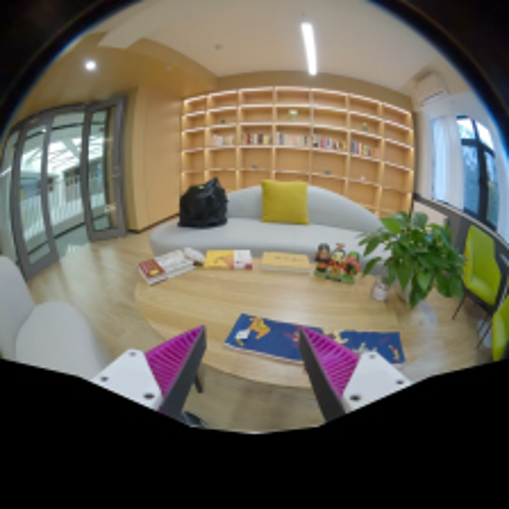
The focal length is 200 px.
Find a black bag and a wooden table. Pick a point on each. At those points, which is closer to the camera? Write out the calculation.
Black bag: pixel (203, 205), depth ≈ 135.8 cm
Wooden table: pixel (171, 298), depth ≈ 61.3 cm
Depths: 61.3 < 135.8
Closer: wooden table
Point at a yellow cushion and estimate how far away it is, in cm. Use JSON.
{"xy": [285, 201], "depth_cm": 161.5}
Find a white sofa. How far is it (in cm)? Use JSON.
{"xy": [262, 223], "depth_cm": 160.0}
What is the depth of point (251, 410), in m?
0.652
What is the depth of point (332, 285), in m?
0.725
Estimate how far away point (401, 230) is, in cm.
50.0
